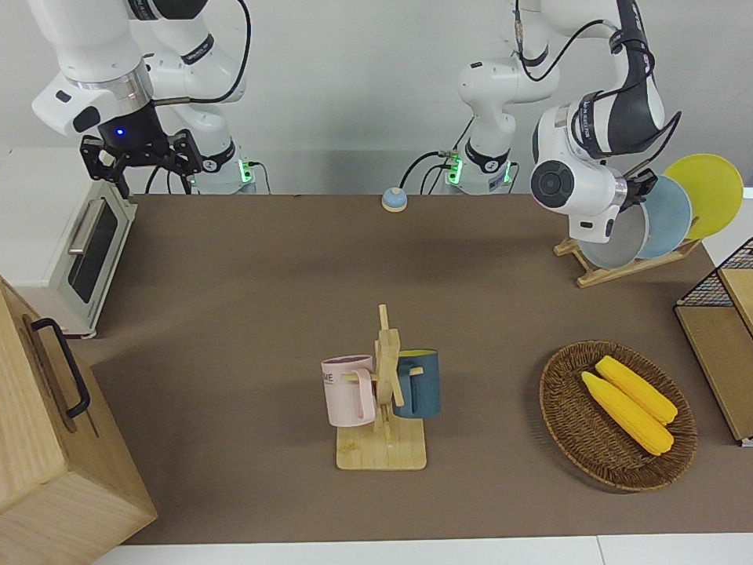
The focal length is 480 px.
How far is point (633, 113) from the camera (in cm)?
66.7
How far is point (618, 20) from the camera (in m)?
0.71
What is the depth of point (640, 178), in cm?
87.0
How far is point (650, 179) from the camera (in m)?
0.87
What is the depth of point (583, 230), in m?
0.84
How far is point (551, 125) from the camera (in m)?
0.76
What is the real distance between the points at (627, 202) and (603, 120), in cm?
21.2
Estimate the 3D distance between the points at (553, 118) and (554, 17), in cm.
17.7
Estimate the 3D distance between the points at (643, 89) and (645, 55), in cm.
7.2
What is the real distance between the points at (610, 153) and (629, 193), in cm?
15.0
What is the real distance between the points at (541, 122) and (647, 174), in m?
0.26
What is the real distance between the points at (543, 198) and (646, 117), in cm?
16.9
